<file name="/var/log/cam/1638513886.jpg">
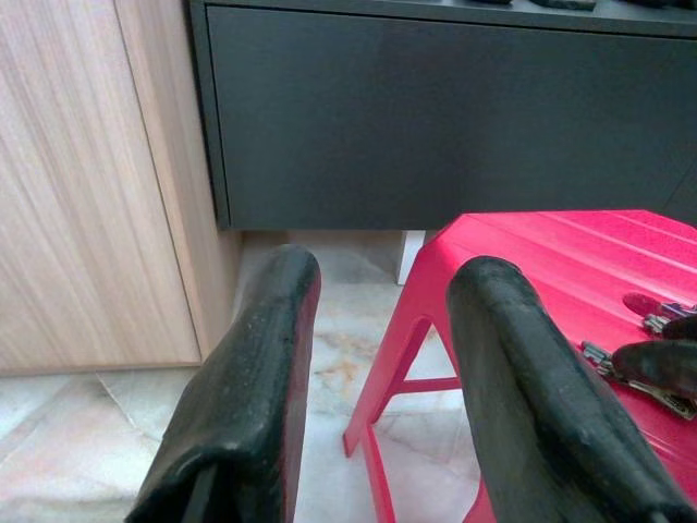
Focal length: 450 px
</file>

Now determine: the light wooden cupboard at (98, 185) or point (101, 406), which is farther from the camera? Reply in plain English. Of the light wooden cupboard at (98, 185) and point (101, 406), the camera is farther from point (101, 406).
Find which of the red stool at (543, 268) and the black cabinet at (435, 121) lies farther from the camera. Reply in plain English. Between the red stool at (543, 268) and the black cabinet at (435, 121), the object deeper in the scene is the black cabinet.
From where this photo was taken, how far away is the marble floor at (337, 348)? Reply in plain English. The depth of the marble floor at (337, 348) is 82.7 centimetres.
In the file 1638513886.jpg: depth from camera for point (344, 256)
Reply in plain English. Point (344, 256) has a depth from the camera of 102.1 centimetres.
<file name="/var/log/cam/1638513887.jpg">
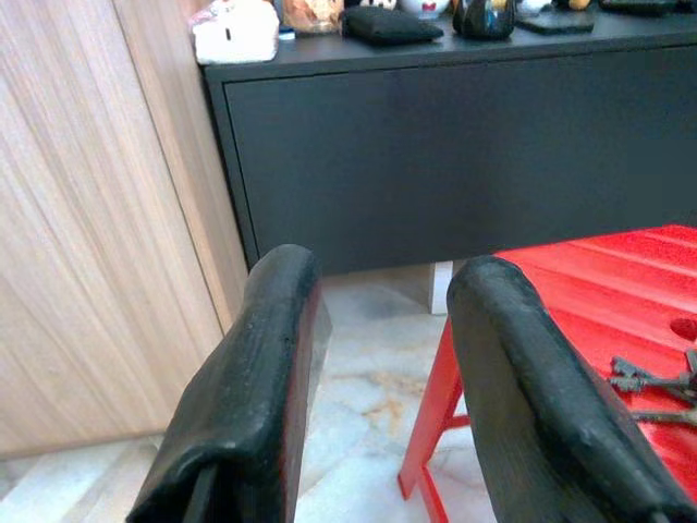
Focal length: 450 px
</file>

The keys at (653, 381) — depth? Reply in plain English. The depth of the keys at (653, 381) is 28.2 centimetres.
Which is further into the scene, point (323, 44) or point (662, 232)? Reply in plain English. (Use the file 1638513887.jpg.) Of point (323, 44) and point (662, 232), the one sitting further away is point (323, 44).
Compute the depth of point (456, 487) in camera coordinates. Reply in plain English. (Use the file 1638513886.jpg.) The camera is separated from point (456, 487) by 64.8 centimetres.
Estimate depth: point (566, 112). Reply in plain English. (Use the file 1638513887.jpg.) From the lens, point (566, 112) is about 63.3 centimetres away.
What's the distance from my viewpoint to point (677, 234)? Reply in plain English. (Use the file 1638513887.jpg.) The distance from the camera to point (677, 234) is 41.9 centimetres.
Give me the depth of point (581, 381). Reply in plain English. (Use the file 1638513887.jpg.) Along the camera's viewing axis, point (581, 381) is 6.1 centimetres out.
